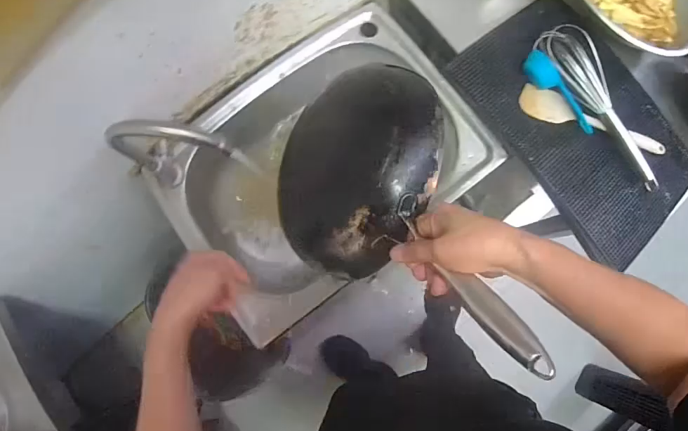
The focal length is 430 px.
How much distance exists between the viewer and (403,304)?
1354 millimetres

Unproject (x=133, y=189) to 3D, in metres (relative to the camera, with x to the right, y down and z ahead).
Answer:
(-0.373, -0.048, 0.696)

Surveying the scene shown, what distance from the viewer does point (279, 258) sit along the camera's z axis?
762 millimetres

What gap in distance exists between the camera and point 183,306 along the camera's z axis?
433mm

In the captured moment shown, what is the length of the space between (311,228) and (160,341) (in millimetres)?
217

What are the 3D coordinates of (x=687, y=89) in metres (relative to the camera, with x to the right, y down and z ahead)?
(0.646, -0.251, 0.605)

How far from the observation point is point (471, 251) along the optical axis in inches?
14.25

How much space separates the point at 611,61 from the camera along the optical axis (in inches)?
23.84

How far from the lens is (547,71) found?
563 mm

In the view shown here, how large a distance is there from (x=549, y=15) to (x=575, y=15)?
6.2cm

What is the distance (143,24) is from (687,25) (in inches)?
34.46

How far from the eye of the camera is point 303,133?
0.526m

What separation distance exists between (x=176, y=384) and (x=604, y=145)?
672 millimetres

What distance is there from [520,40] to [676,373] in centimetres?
54.1

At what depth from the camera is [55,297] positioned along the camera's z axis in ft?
2.181

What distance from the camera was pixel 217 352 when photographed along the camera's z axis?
3.533 feet

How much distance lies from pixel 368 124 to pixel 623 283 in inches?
11.60

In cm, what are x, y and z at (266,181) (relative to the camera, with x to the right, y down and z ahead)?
(-13.8, -6.1, 76.0)
